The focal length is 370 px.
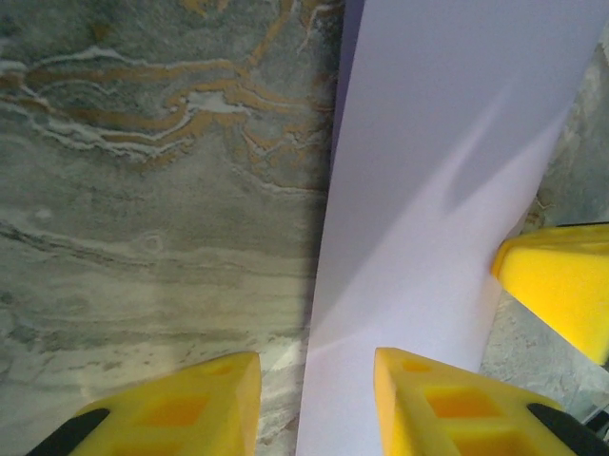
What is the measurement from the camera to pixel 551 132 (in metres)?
0.13

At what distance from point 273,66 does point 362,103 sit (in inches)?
0.89

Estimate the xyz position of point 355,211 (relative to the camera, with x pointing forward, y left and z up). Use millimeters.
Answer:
(92, -11, 4)

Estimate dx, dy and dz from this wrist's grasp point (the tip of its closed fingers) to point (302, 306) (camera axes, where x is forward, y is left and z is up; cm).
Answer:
(0.1, 0.3, 1.5)

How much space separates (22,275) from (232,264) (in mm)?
36

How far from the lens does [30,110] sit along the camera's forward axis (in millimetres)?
52

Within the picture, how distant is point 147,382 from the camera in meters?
0.08

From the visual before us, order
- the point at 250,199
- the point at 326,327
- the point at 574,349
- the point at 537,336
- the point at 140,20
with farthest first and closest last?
the point at 574,349
the point at 537,336
the point at 326,327
the point at 250,199
the point at 140,20

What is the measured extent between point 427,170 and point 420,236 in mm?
20

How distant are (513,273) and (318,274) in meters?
0.08

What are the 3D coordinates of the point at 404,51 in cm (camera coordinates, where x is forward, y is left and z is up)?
(8.3, -2.1, 4.0)

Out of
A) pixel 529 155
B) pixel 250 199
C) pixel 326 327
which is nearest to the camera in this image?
pixel 250 199

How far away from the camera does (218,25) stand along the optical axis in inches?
2.41

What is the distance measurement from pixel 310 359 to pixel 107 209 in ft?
0.22

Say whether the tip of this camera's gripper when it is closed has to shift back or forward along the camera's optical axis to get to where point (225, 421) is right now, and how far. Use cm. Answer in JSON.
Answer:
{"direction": "back", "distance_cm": 3.1}

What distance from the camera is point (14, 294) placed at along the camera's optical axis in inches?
2.31

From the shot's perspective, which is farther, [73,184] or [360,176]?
[360,176]

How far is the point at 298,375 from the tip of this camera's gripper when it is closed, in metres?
0.01

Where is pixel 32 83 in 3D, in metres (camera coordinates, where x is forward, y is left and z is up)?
(0.051, 0.038, 0.020)

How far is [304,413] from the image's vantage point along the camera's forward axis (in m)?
0.11

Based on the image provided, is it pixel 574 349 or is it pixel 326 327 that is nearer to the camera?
pixel 326 327

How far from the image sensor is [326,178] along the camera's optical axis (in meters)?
0.08

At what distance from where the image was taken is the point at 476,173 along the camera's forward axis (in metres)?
0.11

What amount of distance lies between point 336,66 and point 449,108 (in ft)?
0.12

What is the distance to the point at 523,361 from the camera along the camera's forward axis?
0.20 m

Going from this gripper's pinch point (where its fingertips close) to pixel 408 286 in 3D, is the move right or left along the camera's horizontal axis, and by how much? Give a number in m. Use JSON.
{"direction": "right", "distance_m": 0.029}
